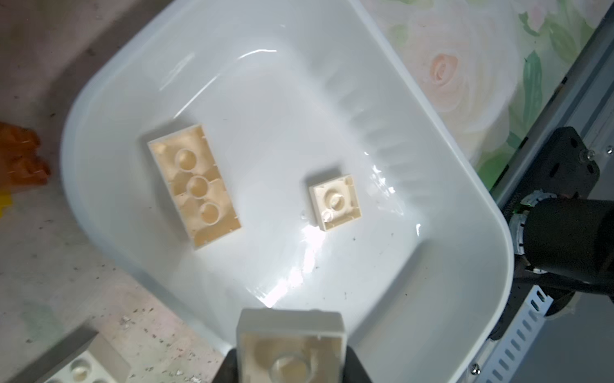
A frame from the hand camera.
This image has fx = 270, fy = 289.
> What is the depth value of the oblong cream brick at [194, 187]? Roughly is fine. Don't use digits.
sixteen centimetres
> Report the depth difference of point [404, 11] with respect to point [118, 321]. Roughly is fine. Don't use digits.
six centimetres
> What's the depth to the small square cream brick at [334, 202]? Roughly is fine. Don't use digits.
twenty-one centimetres
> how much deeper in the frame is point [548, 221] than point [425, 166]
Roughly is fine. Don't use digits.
five centimetres
